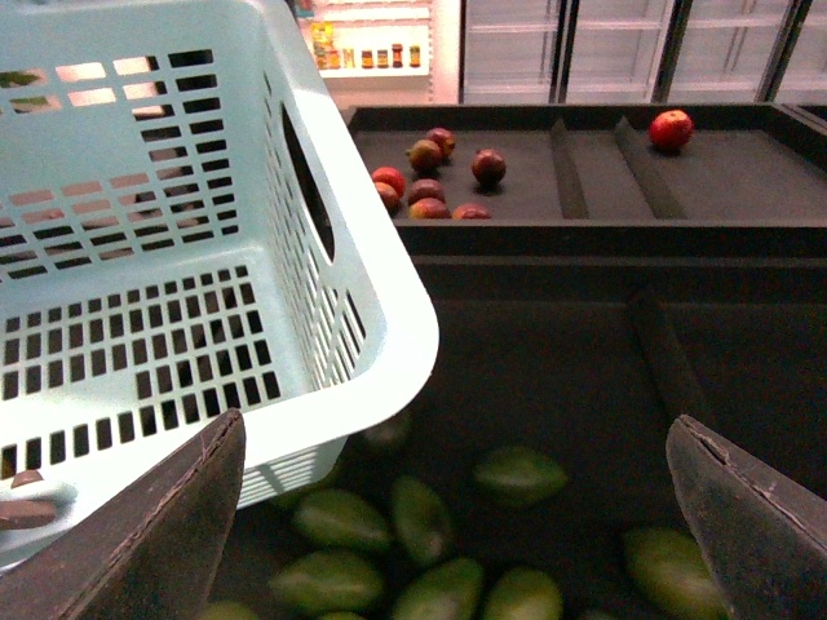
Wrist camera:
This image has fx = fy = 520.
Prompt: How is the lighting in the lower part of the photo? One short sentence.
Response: The lower part of the photo is dim and shadowy.

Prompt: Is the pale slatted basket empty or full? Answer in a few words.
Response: Looks empty

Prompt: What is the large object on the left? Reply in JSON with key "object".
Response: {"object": "pale grey-green plastic basket"}

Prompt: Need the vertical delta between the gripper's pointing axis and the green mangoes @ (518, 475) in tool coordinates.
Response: down 0.311 metres

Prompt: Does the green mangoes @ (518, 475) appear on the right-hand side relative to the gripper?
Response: yes

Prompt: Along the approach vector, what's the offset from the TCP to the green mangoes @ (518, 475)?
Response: 0.275 metres

